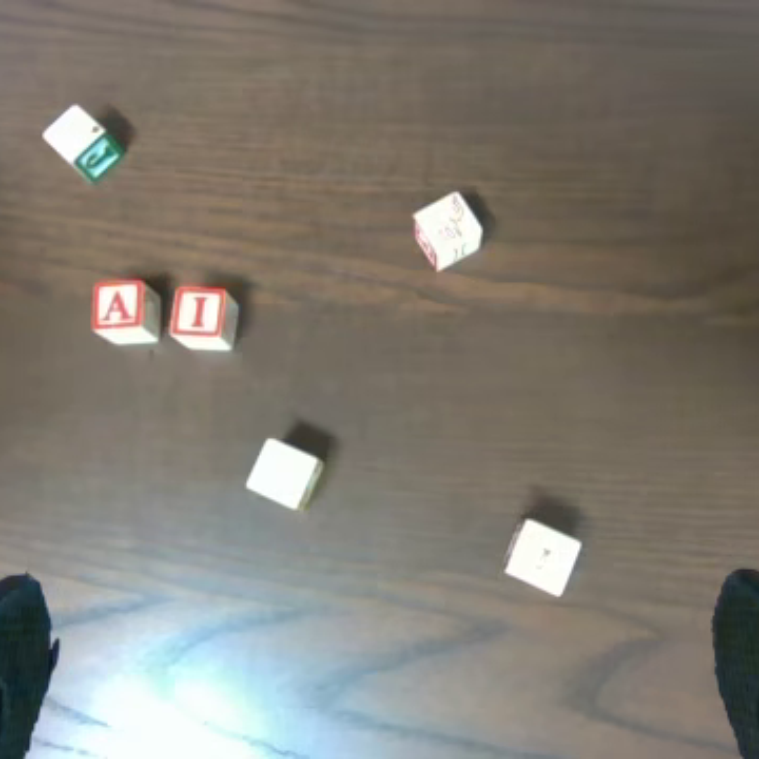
Which way is the large pale cube near <542, 549> from the gripper, left or right? Reply in plain English.
Answer:
For the large pale cube near <542, 549>, it's right.
The large pale cube near <542, 549> is how far from the camera in inches? A rough figure will do. Reply in plain English.
Answer:
14 inches.
